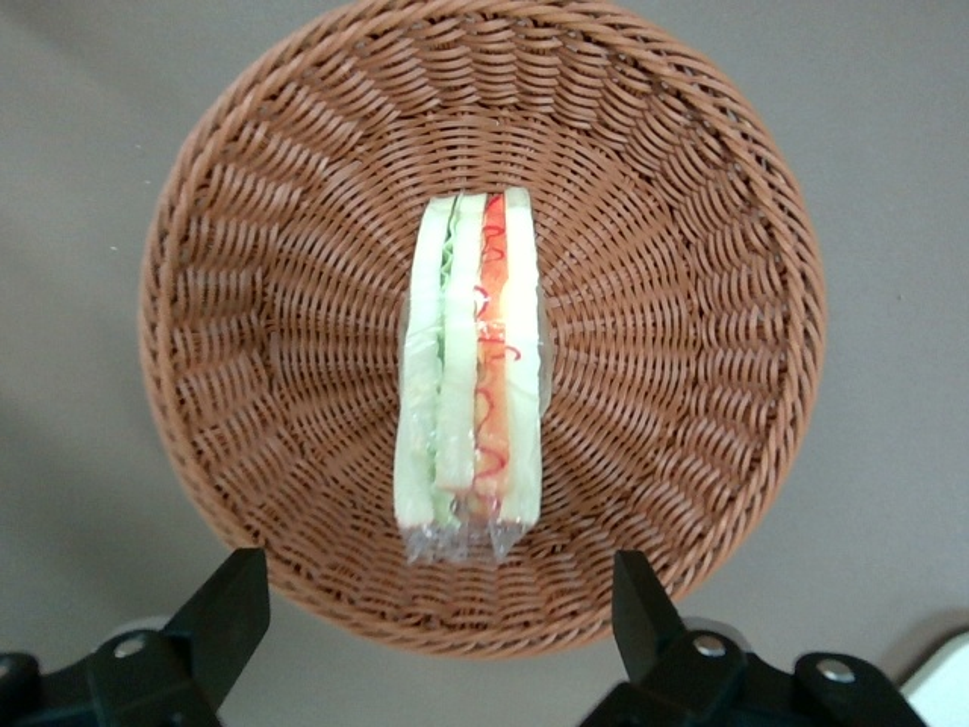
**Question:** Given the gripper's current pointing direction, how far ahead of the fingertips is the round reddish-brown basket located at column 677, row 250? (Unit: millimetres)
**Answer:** 137 millimetres

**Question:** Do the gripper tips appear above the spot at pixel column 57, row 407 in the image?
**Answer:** No

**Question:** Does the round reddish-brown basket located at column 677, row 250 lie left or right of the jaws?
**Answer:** Right

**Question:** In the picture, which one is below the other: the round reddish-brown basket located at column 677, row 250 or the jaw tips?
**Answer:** The jaw tips

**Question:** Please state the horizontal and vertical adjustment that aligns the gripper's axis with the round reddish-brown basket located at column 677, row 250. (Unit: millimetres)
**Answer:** Right: 105 millimetres, up: 89 millimetres

